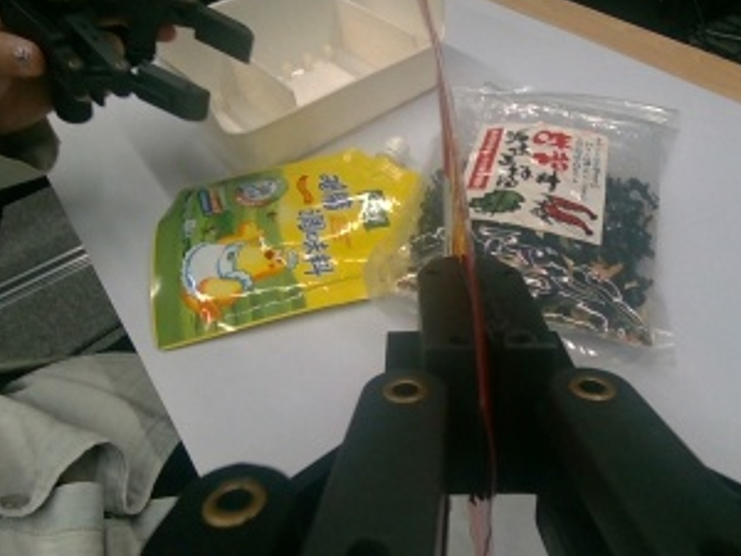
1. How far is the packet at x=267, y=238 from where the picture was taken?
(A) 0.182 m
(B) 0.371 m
(B)
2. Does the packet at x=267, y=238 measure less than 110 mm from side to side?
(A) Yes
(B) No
(B)
